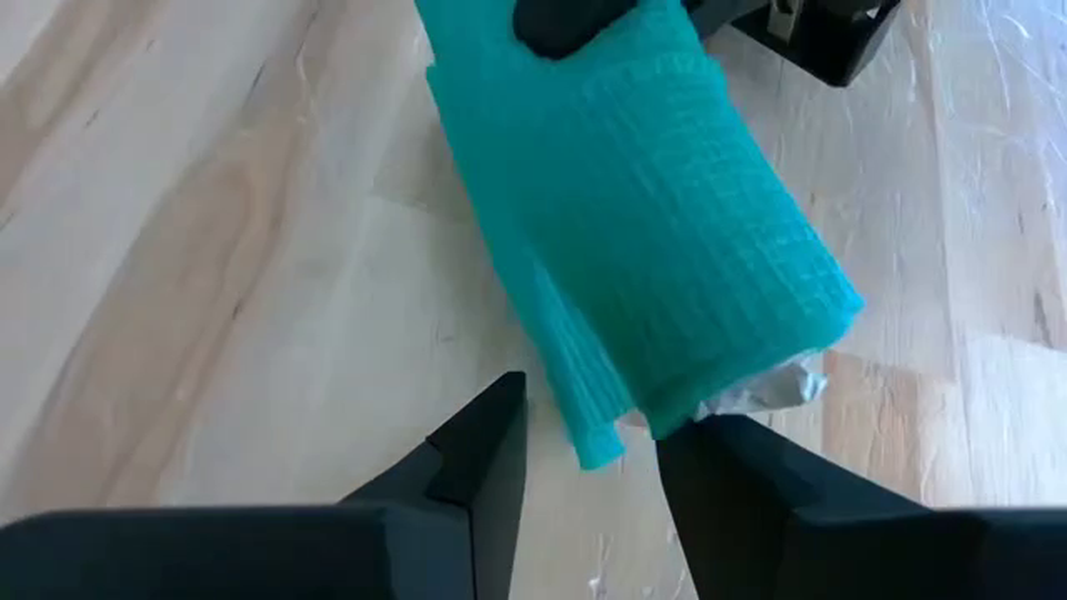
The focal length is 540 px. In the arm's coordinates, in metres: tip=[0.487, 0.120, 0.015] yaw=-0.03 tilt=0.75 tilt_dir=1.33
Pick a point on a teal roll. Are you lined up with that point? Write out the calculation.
Teal roll: pixel (672, 275)
Where the gripper would land if lowered vertically: (595, 392)
Gap right in the image: about 0.000 m
Gap up in the image: about 0.009 m
Image right, in the arm's axes = (cos(yaw), sin(yaw)) = (cos(-0.03), sin(-0.03)) = (1.000, -0.030)
Image up, in the arm's axes = (-sin(yaw), cos(yaw)) = (0.030, 1.000)
Move = gap right * image right + gap up * image up = 0.000 * (1.000, -0.030) + 0.009 * (0.030, 1.000) = (0.000, 0.009) m
Target = tip + move = (0.487, 0.120) + (0.000, 0.009) = (0.487, 0.129) m
Length of the move = sqrt(0.000^2 + 0.009^2) = 0.009 m
Lined up (within 0.02 m)? 0.009 < 0.02, so yes
